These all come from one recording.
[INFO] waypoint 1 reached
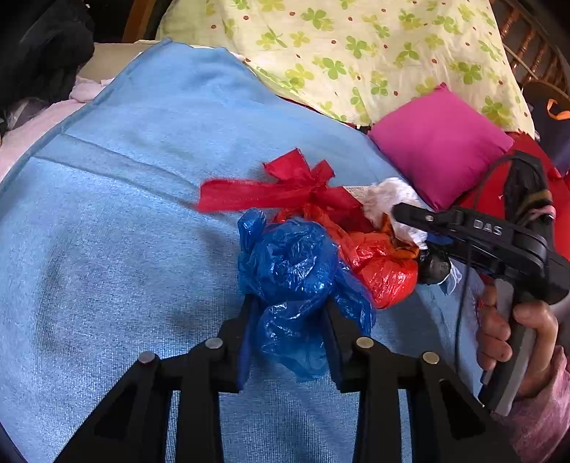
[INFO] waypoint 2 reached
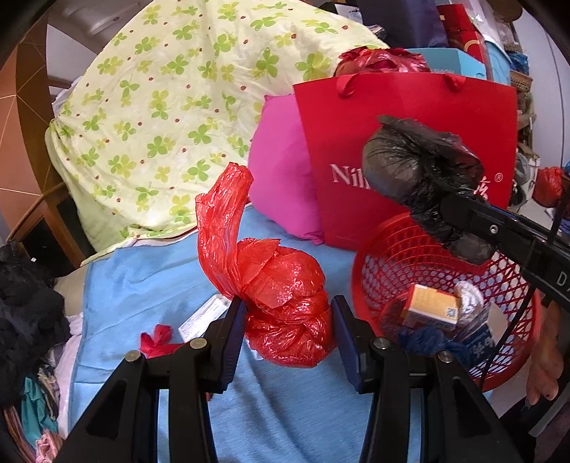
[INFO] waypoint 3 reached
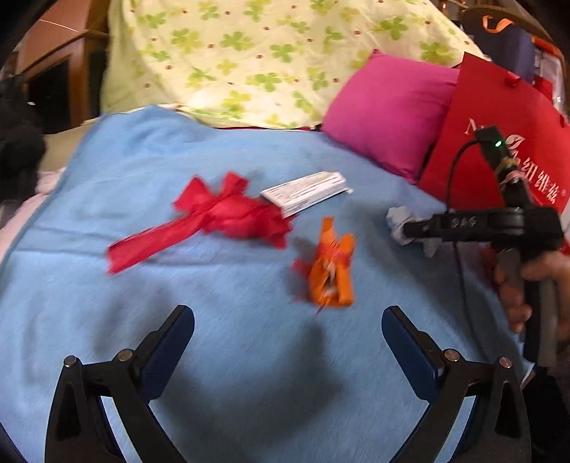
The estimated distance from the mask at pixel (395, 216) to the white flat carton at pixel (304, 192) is 111 mm.
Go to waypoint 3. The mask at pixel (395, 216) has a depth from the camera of 240 mm.
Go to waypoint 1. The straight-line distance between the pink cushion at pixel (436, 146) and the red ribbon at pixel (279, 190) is 476 mm.
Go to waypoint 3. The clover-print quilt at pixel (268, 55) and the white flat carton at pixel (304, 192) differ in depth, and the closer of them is the white flat carton.
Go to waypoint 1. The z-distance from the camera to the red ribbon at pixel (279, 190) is 181 mm.
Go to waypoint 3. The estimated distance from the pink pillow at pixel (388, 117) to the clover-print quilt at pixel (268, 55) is 601 mm.
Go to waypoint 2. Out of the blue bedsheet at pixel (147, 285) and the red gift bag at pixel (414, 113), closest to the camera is the red gift bag.
